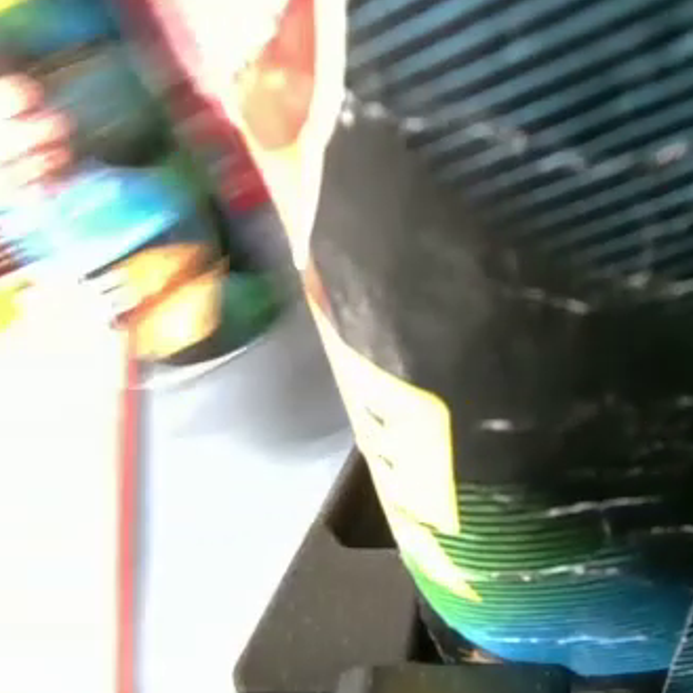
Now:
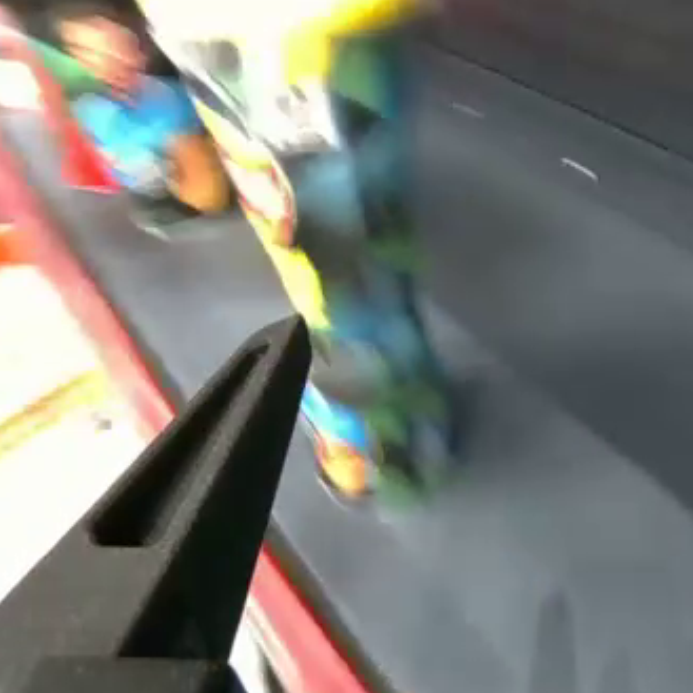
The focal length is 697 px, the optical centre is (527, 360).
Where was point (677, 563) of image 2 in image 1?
out of view
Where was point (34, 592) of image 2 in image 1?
on the gripper
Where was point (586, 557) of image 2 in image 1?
out of view
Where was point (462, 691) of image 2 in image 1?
out of view
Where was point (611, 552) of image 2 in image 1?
out of view
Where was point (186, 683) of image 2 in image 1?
on the gripper
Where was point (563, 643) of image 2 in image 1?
out of view
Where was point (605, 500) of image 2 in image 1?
out of view
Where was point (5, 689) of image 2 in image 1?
on the gripper
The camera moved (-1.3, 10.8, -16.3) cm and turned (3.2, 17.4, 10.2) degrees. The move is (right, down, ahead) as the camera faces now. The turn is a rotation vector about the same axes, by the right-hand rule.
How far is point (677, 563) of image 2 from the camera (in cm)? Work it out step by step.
Match in image 1: out of view, so can't triangulate
Estimated depth ≈ 30.2 cm
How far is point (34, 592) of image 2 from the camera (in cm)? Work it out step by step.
Match in image 1: it moves with the camera, so can't triangulate
Estimated depth ≈ 7.0 cm
